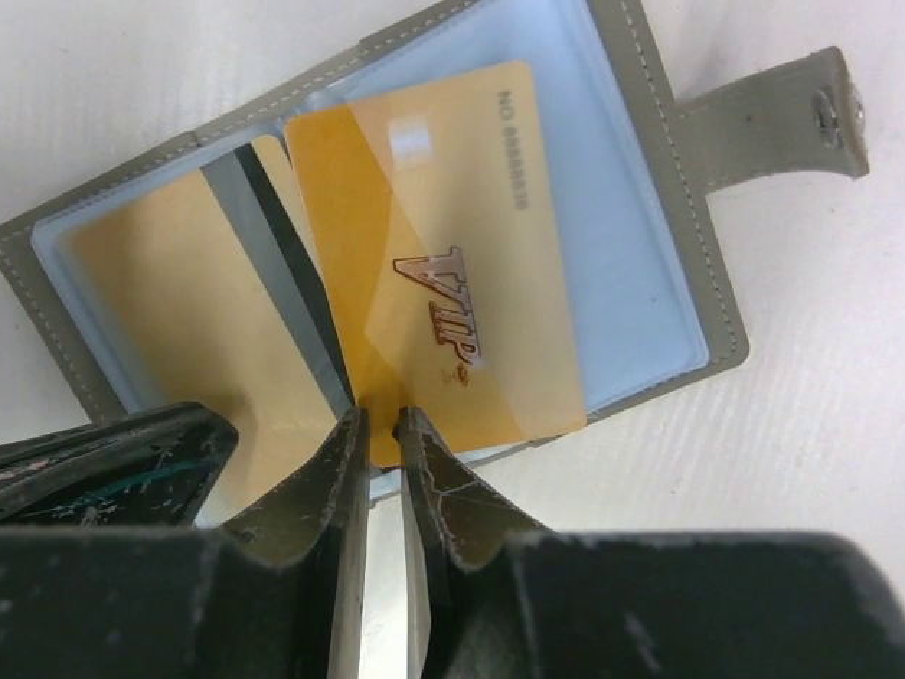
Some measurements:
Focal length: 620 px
| the gold VIP card located at <417, 159> forward offset from the fingertips along the approach axis | 3.7 cm |
